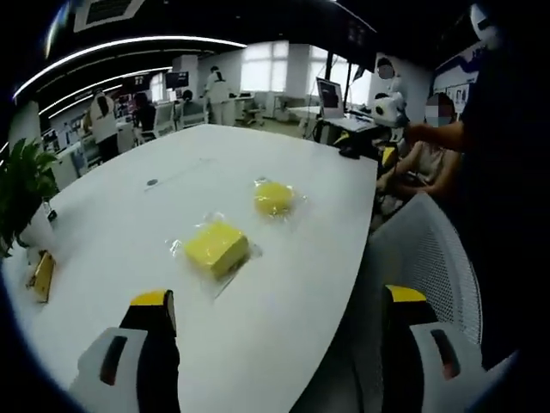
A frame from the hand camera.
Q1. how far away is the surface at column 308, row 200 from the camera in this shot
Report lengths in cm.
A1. The depth is 43.9 centimeters.

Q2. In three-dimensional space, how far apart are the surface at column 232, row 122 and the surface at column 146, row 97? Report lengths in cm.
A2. Straight line: 225.2 centimeters.

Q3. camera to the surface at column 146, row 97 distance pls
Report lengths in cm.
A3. Looks like 176.9 centimeters.

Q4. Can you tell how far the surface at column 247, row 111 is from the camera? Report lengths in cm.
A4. That's 415.3 centimeters.

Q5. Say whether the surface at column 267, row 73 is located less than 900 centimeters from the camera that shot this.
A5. Yep

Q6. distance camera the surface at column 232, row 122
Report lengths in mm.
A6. Depth: 3818 millimeters.

